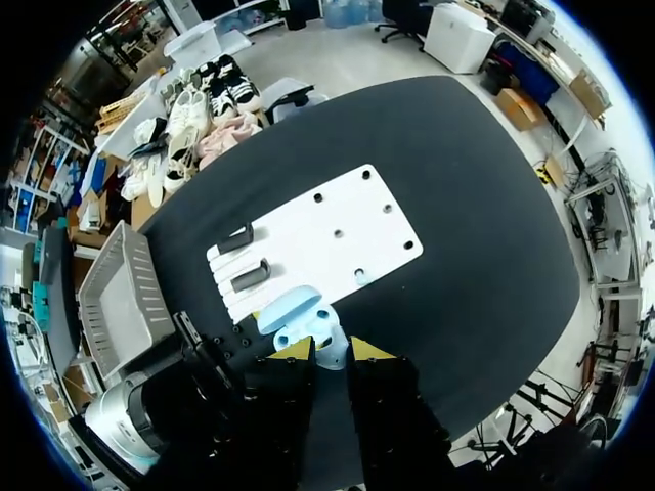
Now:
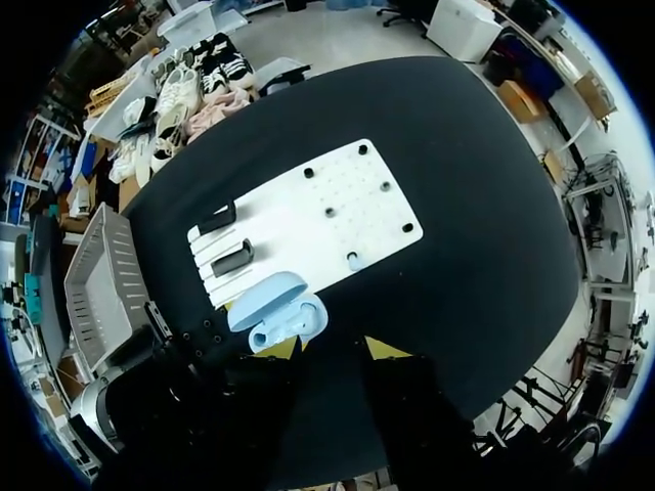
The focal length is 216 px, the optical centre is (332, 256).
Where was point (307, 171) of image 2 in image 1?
[317, 196]
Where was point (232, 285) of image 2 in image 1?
[250, 300]
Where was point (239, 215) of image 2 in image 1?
[256, 236]
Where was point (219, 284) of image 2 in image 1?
[238, 299]
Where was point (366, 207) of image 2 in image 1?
[371, 227]
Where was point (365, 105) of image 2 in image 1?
[367, 131]
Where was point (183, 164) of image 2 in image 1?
[199, 188]
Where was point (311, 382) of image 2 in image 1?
[323, 388]
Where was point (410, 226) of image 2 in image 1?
[411, 244]
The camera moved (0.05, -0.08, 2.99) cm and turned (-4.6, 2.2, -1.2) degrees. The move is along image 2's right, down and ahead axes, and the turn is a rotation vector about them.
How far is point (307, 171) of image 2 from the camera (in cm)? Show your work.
In image 1: (317, 196)
Lens distortion: small
With the camera's turn undone = (317, 196) rotated by (4.6, -2.2, 1.2) degrees = (310, 176)
Disparity in y = 176 - 171 = 5 px, too small to triangulate
Depth ≈ 26.3 cm
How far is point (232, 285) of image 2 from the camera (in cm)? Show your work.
In image 1: (250, 300)
Lens distortion: too large to triangulate
Depth ≈ 26.6 cm
